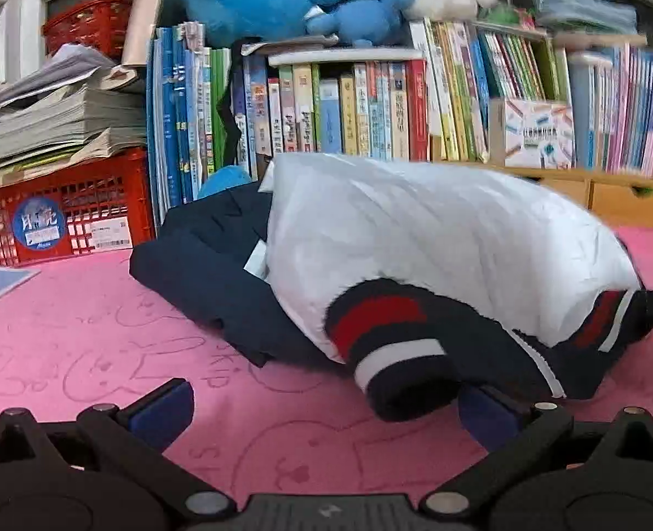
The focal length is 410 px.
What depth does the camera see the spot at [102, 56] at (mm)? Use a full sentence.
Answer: The camera sees the spot at [102, 56] at a depth of 414mm.
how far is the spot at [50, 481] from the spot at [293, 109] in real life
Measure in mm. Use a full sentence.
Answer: The spot at [293, 109] and the spot at [50, 481] are 510mm apart.
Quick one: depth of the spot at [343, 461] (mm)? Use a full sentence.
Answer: The depth at the spot at [343, 461] is 162mm.
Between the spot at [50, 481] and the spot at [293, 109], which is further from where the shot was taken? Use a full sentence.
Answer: Comparing the spot at [293, 109] with the spot at [50, 481], the object at greater depth is the spot at [293, 109].
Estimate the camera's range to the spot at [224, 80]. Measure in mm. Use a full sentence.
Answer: The estimated depth of the spot at [224, 80] from the camera is 465mm.
